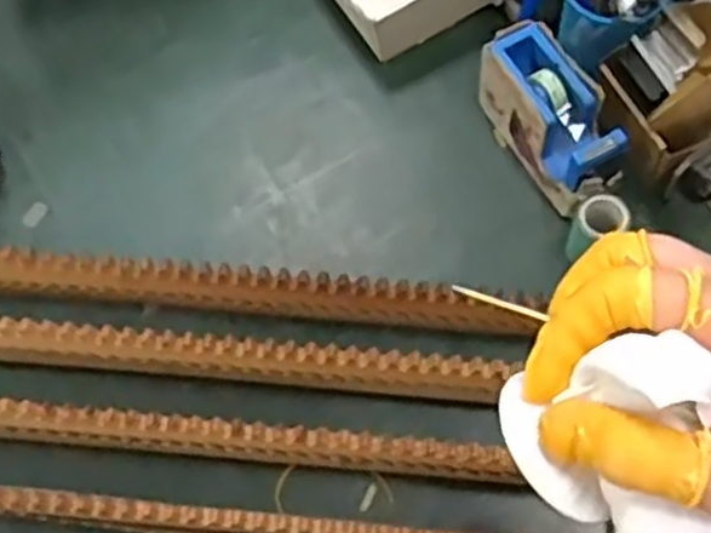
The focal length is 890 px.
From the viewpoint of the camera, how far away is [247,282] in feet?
2.06

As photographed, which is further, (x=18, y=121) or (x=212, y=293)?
(x=18, y=121)

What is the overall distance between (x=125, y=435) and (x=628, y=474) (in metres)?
0.43

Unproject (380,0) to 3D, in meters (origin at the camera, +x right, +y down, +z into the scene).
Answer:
(0.022, -0.234, 0.774)

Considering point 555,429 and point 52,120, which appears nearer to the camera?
point 555,429

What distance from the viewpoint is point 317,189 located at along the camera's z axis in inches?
28.56

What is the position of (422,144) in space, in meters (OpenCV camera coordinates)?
(0.057, -0.104, 0.749)

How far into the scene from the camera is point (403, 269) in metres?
0.71

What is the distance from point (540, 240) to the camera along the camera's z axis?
0.69 meters

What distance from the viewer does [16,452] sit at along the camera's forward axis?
0.65m

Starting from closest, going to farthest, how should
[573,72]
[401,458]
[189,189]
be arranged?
1. [401,458]
2. [573,72]
3. [189,189]

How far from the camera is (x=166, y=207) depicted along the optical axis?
28.77 inches

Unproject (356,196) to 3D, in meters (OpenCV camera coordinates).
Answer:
(0.001, -0.057, 0.730)

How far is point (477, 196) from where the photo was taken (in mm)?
730

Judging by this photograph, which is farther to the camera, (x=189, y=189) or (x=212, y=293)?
(x=189, y=189)

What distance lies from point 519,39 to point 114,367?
0.39 meters

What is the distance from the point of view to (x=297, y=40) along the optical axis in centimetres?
78.3

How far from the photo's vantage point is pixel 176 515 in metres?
0.57

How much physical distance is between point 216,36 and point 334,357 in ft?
1.15

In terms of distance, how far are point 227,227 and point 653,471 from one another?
0.52 meters

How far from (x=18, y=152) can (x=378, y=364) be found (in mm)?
371

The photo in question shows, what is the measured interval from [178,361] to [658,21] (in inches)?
18.08

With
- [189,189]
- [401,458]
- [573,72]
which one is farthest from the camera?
[189,189]
